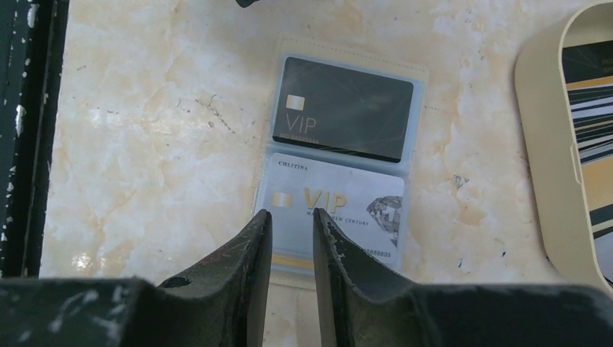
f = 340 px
Q: Say the depth of the card holder at x=542, y=121.
A: 21.9 cm
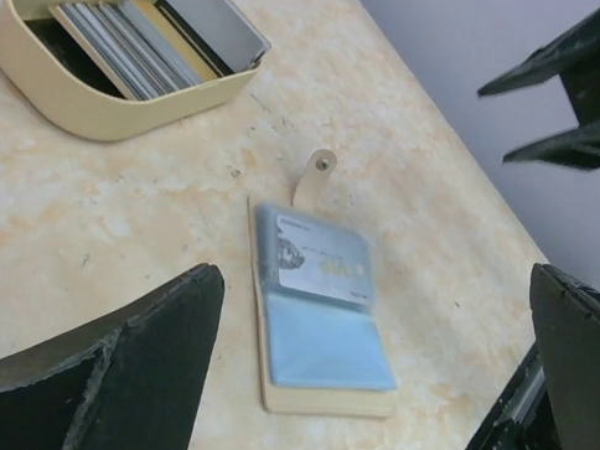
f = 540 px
Q: Say the depth of the tray at x=87, y=107.
A: 31.5 cm
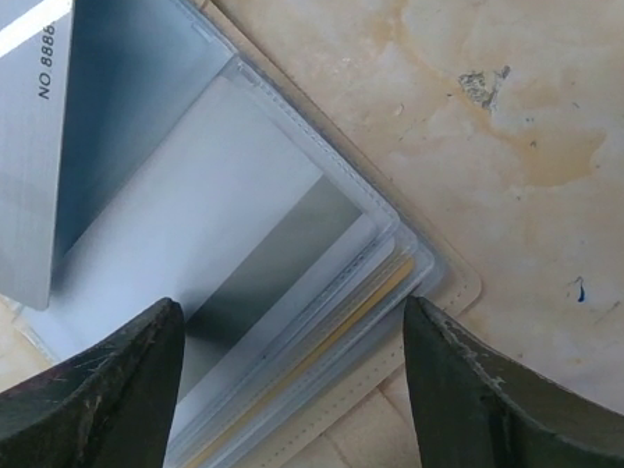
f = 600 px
Q: Say the depth of point x=114, y=308.
A: 15.5 cm
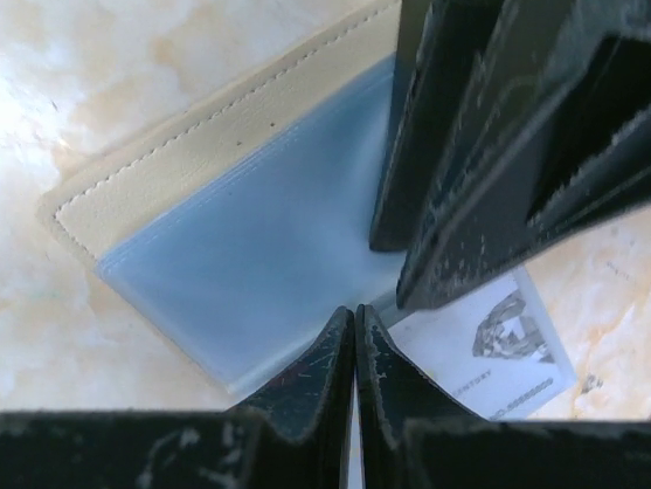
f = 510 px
Q: Say the depth of the white printed credit card at x=492, y=353.
A: 16.0 cm
